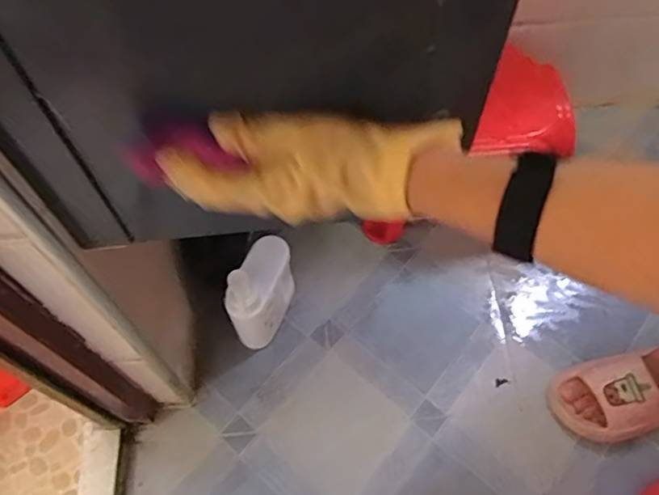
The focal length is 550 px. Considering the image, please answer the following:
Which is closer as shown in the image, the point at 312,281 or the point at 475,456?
the point at 475,456

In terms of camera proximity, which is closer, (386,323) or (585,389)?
(585,389)

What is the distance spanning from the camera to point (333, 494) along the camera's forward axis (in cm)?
84.2

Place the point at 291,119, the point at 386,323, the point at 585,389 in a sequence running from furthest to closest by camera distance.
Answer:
the point at 386,323 > the point at 585,389 > the point at 291,119

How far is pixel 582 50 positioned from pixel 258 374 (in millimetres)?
906

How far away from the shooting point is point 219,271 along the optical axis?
2.917ft

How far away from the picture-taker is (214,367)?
0.929 metres

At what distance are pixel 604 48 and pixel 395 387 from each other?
0.802 m

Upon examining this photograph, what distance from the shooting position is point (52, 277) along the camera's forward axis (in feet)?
1.644

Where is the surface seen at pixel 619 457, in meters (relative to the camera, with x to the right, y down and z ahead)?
(0.455, 0.329, 0.867)

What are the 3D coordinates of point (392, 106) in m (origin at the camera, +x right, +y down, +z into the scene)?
(0.044, -0.100, 0.391)

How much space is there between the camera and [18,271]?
489 millimetres

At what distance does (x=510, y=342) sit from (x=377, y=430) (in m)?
0.275

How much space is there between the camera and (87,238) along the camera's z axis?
0.497 m

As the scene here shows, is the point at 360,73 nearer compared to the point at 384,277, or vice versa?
the point at 360,73

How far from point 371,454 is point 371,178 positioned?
63.8 centimetres

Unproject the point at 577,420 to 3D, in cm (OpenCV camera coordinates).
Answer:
(39.3, 27.4, 87.3)

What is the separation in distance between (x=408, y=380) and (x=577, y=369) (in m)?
0.273

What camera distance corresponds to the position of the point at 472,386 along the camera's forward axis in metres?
0.922

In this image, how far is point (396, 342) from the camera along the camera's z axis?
0.963 meters

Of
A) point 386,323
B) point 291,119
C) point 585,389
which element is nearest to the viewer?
point 291,119

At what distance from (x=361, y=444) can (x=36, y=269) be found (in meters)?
0.577

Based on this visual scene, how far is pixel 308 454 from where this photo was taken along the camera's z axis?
86.7cm
